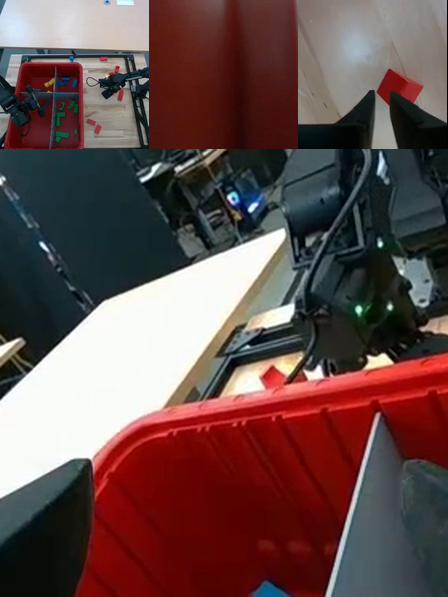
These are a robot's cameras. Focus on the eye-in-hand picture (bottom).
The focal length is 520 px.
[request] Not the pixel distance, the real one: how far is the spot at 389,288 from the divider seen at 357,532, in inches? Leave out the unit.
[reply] 12
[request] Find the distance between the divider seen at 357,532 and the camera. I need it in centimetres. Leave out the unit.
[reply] 25
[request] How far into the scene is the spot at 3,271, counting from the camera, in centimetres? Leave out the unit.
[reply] 357
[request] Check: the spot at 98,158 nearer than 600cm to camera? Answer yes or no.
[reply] Yes.
